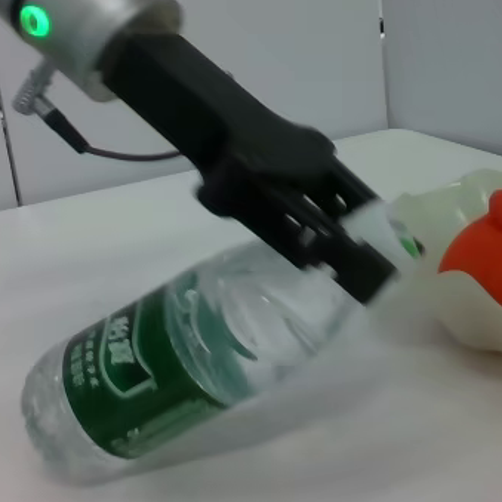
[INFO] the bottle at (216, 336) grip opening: 0.055 m
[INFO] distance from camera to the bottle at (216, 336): 0.342 m
